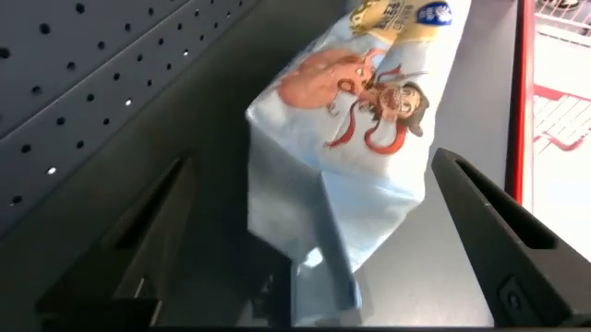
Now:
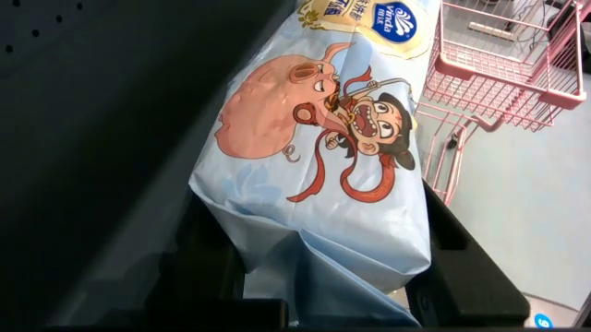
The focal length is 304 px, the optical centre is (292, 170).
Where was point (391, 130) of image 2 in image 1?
moved
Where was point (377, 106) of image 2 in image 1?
moved
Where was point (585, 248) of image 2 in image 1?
out of view
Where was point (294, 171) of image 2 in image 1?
moved
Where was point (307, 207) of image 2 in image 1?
moved
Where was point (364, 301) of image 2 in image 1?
on the gripper
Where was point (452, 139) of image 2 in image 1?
hidden
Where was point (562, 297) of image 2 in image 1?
out of view
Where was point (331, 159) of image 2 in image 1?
moved
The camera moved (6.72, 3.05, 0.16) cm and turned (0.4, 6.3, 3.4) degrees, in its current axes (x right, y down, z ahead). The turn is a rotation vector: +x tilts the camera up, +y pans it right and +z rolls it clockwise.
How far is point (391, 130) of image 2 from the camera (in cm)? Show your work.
Same point in image 1: it moved, so can't triangulate
Depth ≈ 9.8 cm
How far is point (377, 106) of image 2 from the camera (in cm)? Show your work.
Same point in image 1: it moved, so can't triangulate
Depth ≈ 10.3 cm
